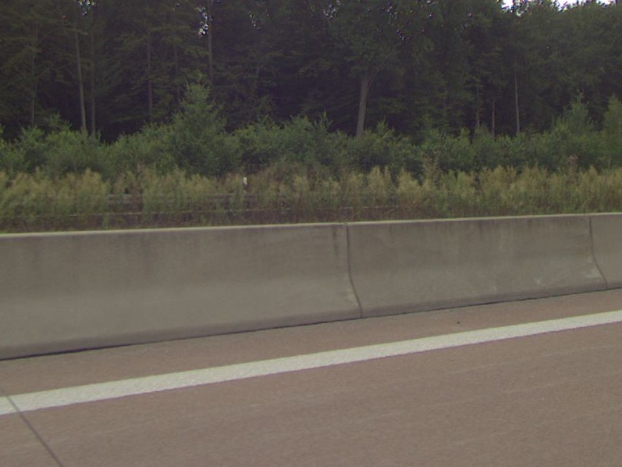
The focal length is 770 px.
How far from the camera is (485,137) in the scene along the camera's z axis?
6057 cm

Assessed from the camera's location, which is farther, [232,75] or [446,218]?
[232,75]

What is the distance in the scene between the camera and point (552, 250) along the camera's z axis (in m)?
8.85

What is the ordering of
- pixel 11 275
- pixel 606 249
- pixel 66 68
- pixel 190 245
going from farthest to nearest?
pixel 66 68
pixel 606 249
pixel 190 245
pixel 11 275

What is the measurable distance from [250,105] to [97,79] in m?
15.6

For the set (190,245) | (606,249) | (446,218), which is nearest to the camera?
(190,245)

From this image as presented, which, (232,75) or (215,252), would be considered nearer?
(215,252)

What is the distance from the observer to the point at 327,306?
6995mm

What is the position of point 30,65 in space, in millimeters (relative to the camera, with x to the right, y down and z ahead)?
(-27081, -15410, 71032)

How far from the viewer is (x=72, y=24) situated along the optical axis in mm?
60863

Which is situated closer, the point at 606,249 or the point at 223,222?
the point at 223,222

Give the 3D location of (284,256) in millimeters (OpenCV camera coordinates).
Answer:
(-244, 192, 6843)

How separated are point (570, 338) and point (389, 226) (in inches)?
75.2

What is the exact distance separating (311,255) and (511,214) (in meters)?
2.70

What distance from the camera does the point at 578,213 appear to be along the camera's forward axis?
30.1ft

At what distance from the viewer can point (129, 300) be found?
19.7 feet

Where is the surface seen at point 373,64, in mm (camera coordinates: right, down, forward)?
(6067, -16006, 75118)

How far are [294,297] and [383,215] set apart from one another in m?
2.42

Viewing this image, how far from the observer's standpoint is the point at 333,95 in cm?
7753

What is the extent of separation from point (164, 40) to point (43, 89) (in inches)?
509

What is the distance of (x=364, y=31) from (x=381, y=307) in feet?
231

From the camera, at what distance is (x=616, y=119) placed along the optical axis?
66.2m

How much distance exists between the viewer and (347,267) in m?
7.27
